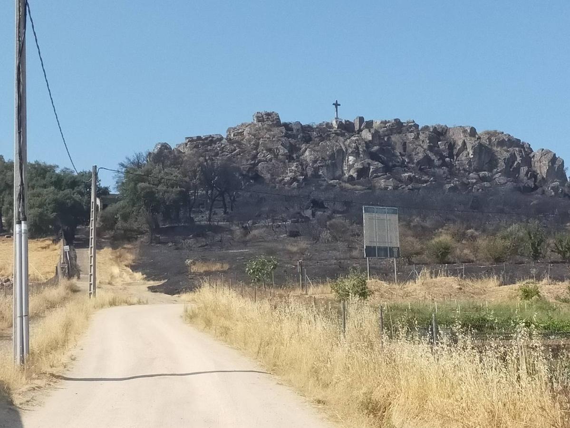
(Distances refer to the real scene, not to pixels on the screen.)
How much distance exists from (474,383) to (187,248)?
55859 mm

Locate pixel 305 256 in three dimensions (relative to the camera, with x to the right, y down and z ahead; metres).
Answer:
(1.80, 3.61, 56.16)

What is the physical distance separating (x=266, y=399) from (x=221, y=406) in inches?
33.5

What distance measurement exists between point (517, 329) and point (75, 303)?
24.9 meters

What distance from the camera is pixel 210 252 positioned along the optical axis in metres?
58.4

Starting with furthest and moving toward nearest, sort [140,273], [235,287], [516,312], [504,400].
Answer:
1. [140,273]
2. [235,287]
3. [516,312]
4. [504,400]

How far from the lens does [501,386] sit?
24.8ft

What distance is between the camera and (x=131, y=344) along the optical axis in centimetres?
1695

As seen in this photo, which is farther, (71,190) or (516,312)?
(71,190)

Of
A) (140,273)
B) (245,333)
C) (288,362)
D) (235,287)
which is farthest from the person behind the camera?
(140,273)

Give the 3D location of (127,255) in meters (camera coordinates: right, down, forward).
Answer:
(-13.95, 3.68, 57.81)

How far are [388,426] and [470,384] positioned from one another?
111 centimetres

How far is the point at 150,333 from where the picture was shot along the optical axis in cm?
1958

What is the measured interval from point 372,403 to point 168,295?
34.2 meters

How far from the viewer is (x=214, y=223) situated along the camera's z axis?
257 ft

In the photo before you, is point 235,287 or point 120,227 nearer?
point 235,287

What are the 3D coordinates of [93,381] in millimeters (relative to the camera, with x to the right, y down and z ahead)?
(-3340, 2920, 11430)

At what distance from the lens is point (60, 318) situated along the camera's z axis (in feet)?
66.9

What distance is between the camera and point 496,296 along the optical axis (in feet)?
109

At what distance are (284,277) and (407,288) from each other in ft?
36.8

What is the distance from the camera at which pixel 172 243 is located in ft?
217

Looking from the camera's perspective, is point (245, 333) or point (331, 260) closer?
point (245, 333)

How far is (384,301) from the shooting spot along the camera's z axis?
30156mm
